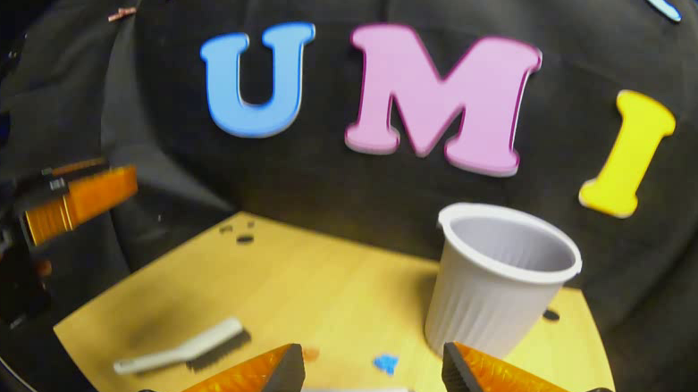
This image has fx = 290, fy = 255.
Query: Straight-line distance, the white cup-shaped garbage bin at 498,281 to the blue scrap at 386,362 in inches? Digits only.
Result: 10.0
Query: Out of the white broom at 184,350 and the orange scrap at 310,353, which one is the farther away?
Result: orange scrap
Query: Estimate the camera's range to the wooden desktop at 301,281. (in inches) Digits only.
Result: 24.1
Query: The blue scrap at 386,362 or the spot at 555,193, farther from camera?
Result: spot at 555,193
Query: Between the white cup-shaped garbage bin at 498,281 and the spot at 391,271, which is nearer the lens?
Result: white cup-shaped garbage bin at 498,281
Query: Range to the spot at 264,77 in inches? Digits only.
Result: 22.7
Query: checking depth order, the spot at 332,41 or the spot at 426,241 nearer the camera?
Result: spot at 332,41
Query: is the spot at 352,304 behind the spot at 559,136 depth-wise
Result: yes
